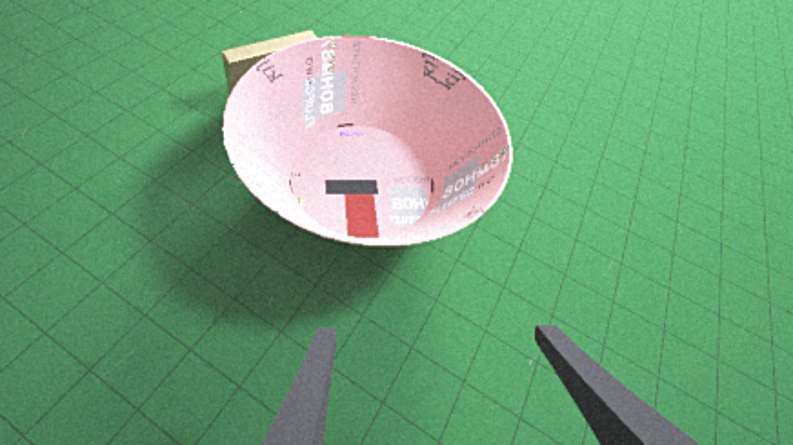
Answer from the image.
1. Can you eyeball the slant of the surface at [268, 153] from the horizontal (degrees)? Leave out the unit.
57
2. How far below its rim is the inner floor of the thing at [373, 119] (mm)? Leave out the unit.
52
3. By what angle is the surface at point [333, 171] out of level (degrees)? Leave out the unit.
0
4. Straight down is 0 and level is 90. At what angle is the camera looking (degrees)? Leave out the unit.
34
